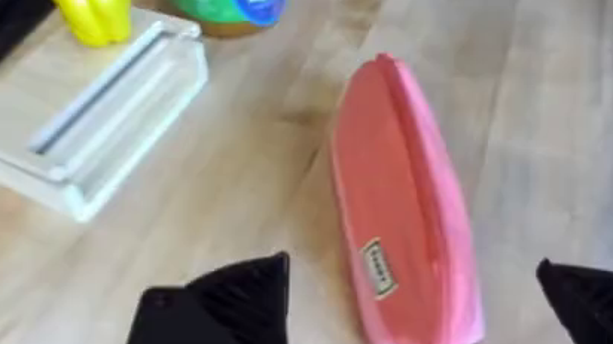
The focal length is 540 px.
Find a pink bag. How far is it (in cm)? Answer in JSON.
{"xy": [405, 222], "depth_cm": 31.8}
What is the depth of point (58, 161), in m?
0.389
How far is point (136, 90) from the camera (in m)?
0.445
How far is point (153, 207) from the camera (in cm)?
41.2
